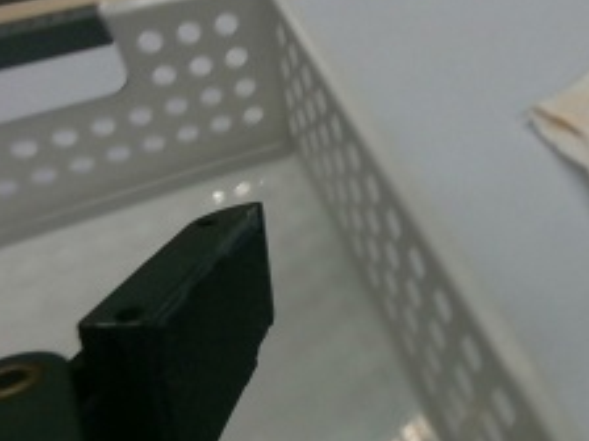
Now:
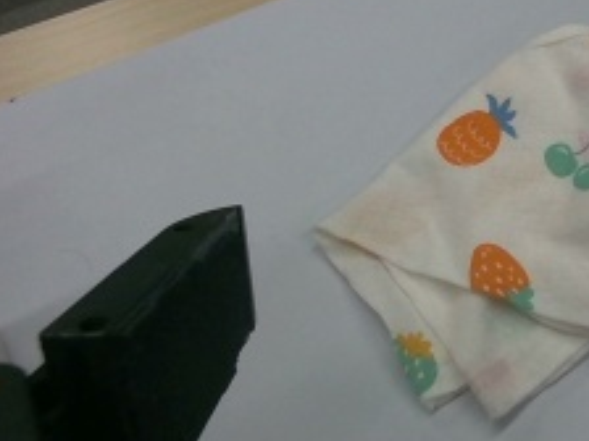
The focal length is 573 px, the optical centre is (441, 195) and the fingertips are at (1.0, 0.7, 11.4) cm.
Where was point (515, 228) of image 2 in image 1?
out of view
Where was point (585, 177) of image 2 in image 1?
out of view
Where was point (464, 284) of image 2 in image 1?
out of view
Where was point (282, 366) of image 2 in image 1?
[509, 193]
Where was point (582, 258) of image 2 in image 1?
out of view
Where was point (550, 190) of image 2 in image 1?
out of view
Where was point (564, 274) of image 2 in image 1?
out of view
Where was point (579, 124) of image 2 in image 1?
out of view
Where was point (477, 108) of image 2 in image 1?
out of view
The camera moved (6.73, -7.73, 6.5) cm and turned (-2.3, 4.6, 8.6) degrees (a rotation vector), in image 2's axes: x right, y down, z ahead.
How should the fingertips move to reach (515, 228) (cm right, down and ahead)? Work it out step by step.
In image 1: out of view, so can't triangulate
Estimated depth: about 23.3 cm
Right of the camera = (x - centre x) * depth / focal length = (515 - 441) * 23.3 / 573 = 3.0 cm
Down from the camera = (y - centre y) * depth / focal length = (228 - 195) * 23.3 / 573 = 1.3 cm
Offset = (right, down, depth) - fingertips = (3.0, 1.3, 23.3) - (1.0, 0.7, 11.4) = (2.0, 0.6, 11.9) cm
Would the fingertips close on that exact spot? no
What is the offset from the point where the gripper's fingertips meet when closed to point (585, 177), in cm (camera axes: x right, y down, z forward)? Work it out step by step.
In image 1: out of view, so can't triangulate
Estimated depth: about 23.4 cm
Right of the camera = (x - centre x) * depth / focal length = (585 - 441) * 23.4 / 573 = 5.9 cm
Down from the camera = (y - centre y) * depth / focal length = (177 - 195) * 23.4 / 573 = -0.7 cm
Offset = (right, down, depth) - fingertips = (5.9, -0.7, 23.4) - (1.0, 0.7, 11.4) = (4.9, -1.4, 12.0) cm
Would the fingertips close on that exact spot? no
